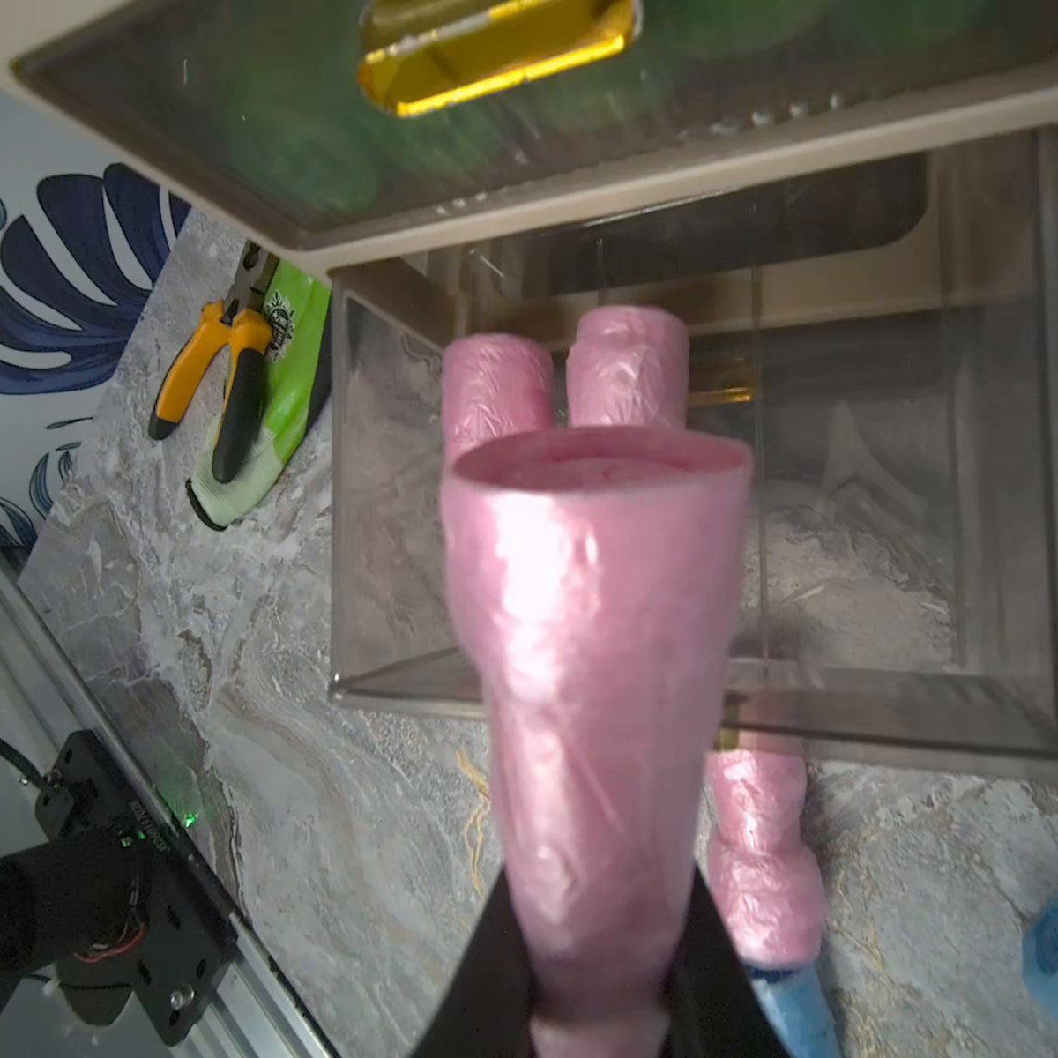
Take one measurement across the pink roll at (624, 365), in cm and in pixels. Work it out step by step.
Physical span ~ 3.5 cm
Edges: (567, 364), (688, 368)
Span in pixels = sqrt((688 - 567)**2 + (368 - 364)**2) = 121 px
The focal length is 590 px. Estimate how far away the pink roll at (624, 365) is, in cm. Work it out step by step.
Distance from the camera = focal length * physical span / span in pixels = 590 * 3.5 / 121 = 17.1 cm
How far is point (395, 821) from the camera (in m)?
0.324
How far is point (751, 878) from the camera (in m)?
0.223
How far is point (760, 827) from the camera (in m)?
0.227
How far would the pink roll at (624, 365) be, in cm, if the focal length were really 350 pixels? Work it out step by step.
Distance from the camera = focal length * physical span / span in pixels = 350 * 3.5 / 121 = 10.1 cm
